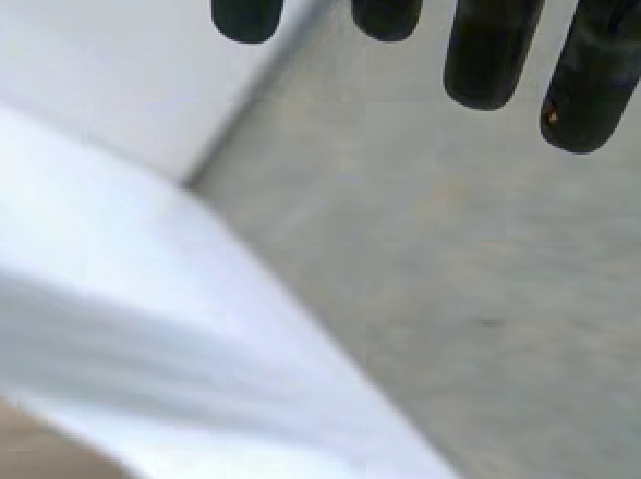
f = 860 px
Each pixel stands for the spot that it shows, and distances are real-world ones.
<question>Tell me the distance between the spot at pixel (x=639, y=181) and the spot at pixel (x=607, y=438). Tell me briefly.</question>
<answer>That's roughly 7.2 inches.</answer>
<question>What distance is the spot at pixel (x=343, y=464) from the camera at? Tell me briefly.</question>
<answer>I'd say 20.4 inches.</answer>
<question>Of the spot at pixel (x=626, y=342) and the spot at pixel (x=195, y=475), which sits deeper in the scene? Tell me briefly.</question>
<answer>The spot at pixel (x=626, y=342) is the farther one.</answer>
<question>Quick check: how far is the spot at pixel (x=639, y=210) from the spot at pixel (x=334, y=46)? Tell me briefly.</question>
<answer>Approximately 13.4 inches.</answer>
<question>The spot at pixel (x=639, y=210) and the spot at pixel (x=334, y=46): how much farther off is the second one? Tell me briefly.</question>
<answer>Looks like 8.5 inches.</answer>
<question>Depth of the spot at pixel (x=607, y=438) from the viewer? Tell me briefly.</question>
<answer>I'd estimate 23.5 inches.</answer>
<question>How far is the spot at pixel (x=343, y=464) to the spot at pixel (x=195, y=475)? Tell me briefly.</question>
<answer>Somewhere around 6.0 inches.</answer>
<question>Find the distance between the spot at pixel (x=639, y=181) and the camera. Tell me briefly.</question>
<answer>Roughly 25.2 inches from the viewpoint.</answer>
